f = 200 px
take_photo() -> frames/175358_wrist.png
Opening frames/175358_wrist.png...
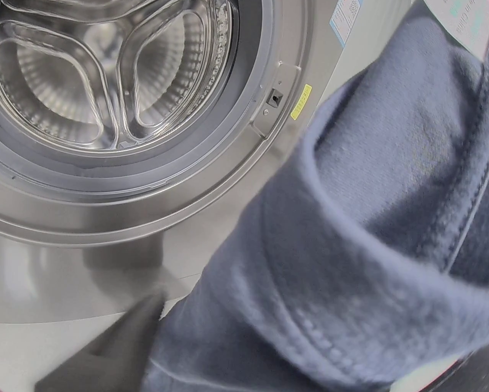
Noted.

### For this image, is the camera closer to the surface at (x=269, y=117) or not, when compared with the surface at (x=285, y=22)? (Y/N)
N

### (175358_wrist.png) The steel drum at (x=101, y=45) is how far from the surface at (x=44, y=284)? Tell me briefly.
~42.3 centimetres

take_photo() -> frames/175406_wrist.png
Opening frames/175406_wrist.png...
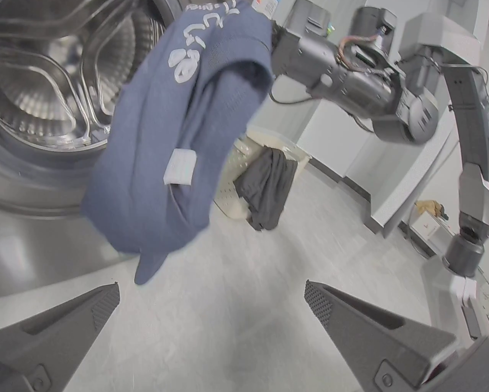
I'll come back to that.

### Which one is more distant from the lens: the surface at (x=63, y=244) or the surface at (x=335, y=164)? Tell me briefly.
The surface at (x=335, y=164), by depth.

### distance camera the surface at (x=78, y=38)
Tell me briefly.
I'd estimate 26.1 centimetres.

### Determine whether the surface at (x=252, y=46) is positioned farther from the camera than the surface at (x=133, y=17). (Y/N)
N

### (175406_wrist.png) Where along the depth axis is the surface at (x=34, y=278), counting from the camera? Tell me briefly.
Around 25.3 centimetres.

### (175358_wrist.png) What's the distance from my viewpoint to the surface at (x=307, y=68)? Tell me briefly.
Looks like 24.1 centimetres.

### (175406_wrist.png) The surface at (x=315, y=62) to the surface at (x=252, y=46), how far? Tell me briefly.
7.3 centimetres or so.

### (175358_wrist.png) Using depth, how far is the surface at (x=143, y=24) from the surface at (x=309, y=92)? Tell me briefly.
34.5 centimetres

